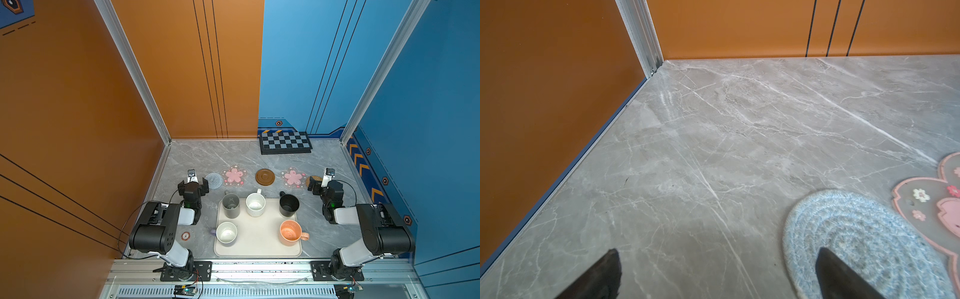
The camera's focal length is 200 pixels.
Operator: checking depth order, the grey-blue knitted round coaster at (868, 242) or the grey marble tabletop at (718, 125) nearer the camera?
Robot: the grey-blue knitted round coaster
Operator: What is the distance between the camera and the surface at (596, 158)? Give it in mm.
Robot: 261 millimetres
Operator: From this vantage point, how far off is the surface at (882, 45)? Give it in mm.
Robot: 361 millimetres
Operator: For the surface at (527, 235) and the surface at (572, 130), whose distance to the camera is larger?
Robot: the surface at (572, 130)
Operator: Compute the norm of the vector from the grey-blue knitted round coaster at (868, 242) to the grey marble tabletop at (718, 125). Give it in mm.
Robot: 191 millimetres
Operator: Q: distance between the surface at (789, 257) and the surface at (572, 130)? Give it in mm.
Robot: 348 millimetres
